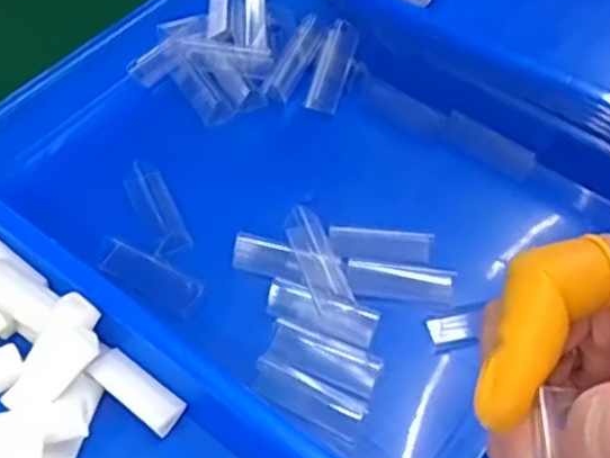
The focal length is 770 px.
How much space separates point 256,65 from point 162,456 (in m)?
0.238

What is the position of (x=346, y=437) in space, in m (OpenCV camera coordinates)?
(0.018, 0.093, 0.343)

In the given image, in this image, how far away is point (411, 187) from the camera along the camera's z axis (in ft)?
1.539

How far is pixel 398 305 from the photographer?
0.383 meters

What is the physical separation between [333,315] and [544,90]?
0.588 feet

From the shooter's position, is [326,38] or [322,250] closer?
[322,250]

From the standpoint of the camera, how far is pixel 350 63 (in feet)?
1.570

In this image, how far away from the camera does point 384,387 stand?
35.8cm

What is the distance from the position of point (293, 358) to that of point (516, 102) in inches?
7.94

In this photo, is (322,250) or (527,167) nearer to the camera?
(322,250)

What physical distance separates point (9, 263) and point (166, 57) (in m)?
0.169

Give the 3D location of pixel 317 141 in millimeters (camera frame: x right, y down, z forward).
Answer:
(8, -54, 476)

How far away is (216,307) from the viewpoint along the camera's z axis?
1.246 feet

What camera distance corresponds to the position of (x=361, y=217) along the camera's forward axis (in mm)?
478

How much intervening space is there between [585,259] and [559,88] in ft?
0.828

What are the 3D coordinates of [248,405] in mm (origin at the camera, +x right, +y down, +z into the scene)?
(-24, 75, 326)

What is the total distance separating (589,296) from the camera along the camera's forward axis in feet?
0.657

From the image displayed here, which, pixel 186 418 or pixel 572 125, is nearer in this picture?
pixel 186 418

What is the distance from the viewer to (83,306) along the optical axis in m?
0.343

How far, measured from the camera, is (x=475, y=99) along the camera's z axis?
1.476 ft

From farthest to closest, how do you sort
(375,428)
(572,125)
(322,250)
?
(572,125)
(322,250)
(375,428)

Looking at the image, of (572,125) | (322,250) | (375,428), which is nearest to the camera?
(375,428)

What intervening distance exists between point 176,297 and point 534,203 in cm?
21.4
